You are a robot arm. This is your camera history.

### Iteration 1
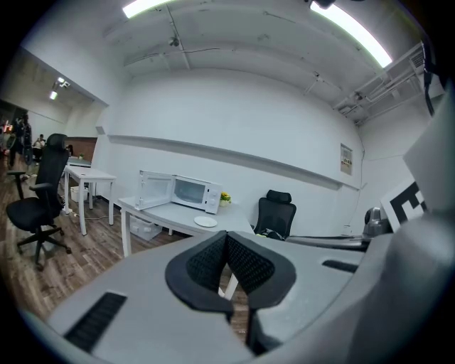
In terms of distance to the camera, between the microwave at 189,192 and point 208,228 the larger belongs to the microwave at 189,192.
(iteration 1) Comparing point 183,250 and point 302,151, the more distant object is point 302,151.

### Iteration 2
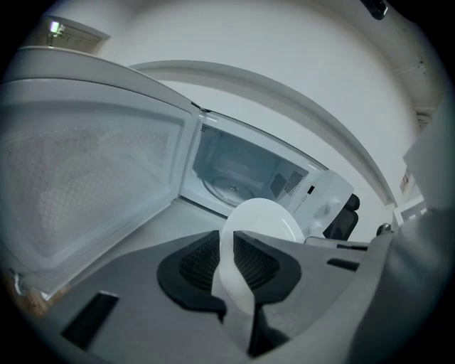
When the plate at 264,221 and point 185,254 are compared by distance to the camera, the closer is point 185,254.
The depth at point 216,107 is 0.21 metres.
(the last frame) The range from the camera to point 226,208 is 0.29 metres.
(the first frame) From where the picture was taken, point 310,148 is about 1.46 metres away.
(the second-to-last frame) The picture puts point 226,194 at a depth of 1.28 metres.
